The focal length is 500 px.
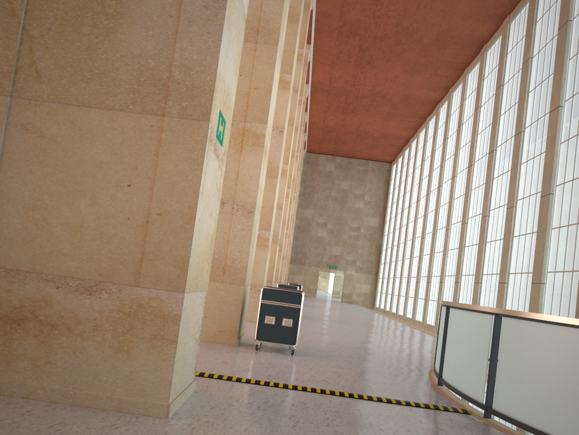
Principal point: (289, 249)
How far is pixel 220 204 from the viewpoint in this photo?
12640mm

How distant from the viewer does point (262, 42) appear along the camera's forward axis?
12.8m

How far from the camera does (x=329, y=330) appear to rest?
19.9 m

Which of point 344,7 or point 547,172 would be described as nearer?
point 547,172

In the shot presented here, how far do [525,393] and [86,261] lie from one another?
20.3ft

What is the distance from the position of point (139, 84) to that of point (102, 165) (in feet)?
3.59

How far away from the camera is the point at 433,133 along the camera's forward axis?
4112 cm

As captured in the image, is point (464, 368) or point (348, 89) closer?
point (464, 368)

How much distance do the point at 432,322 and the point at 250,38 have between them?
25.9 meters

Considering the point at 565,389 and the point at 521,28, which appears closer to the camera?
the point at 565,389

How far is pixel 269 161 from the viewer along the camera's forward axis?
1934 centimetres

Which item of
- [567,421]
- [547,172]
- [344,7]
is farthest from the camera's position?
[344,7]

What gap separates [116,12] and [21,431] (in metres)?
4.86

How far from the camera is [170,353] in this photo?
5850 millimetres

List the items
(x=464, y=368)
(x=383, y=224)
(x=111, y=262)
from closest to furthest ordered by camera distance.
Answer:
(x=111, y=262) < (x=464, y=368) < (x=383, y=224)

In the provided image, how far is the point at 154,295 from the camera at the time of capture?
5893mm

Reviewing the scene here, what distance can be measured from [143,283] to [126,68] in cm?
263

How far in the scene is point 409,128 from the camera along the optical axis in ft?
154

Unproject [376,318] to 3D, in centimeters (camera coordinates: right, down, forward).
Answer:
(600, 464, 3436)

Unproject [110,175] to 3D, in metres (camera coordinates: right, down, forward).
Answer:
(-2.15, -0.90, 6.02)

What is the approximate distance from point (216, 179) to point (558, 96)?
18.2 meters

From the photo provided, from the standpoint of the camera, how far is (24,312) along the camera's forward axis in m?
5.91

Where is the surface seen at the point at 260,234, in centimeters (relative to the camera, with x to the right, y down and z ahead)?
(-112, -62, 1918)
